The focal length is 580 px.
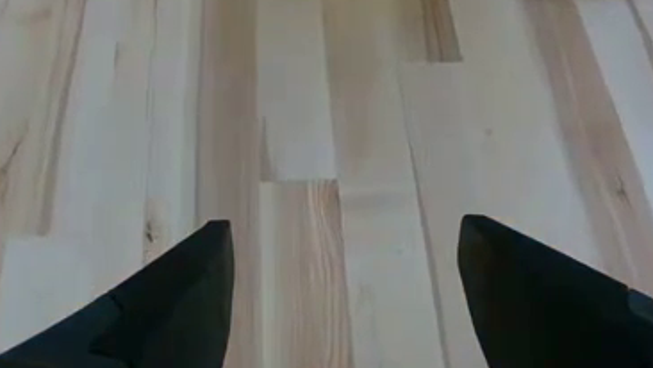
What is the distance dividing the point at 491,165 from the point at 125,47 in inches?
9.08

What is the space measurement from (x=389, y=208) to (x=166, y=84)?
150mm

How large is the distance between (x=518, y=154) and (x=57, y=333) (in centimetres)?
31.3

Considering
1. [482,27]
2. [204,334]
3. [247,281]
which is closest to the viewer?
[204,334]

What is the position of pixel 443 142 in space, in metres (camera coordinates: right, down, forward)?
(0.067, -0.025, 0.340)

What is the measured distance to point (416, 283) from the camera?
0.303 m

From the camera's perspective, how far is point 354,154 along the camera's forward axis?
33.1cm

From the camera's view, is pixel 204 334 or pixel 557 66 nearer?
pixel 204 334

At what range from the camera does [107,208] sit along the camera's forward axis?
0.990ft

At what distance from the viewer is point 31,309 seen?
27.6 cm

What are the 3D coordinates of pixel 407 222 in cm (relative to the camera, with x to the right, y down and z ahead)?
(4.3, 2.0, 31.6)

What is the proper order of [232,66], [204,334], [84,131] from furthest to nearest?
[232,66], [84,131], [204,334]

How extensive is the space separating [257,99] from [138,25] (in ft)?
0.307

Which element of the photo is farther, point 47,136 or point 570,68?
point 570,68

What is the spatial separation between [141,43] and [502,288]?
0.311m

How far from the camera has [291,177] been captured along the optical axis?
0.321 metres

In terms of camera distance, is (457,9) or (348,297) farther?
(457,9)

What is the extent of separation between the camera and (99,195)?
30.4 centimetres

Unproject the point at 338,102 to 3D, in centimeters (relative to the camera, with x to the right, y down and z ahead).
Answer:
(0.6, -4.9, 34.4)

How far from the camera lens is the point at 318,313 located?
291mm

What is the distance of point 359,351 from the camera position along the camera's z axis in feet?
0.936

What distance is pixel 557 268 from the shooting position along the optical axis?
0.276ft

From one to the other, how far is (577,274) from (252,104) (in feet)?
0.899
